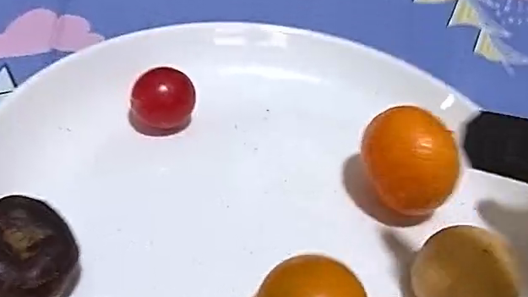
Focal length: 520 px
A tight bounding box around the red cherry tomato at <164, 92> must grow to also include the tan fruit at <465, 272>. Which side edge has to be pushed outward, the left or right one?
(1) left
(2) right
(2)
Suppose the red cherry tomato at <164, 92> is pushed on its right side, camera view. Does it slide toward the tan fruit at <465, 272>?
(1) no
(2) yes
(1)
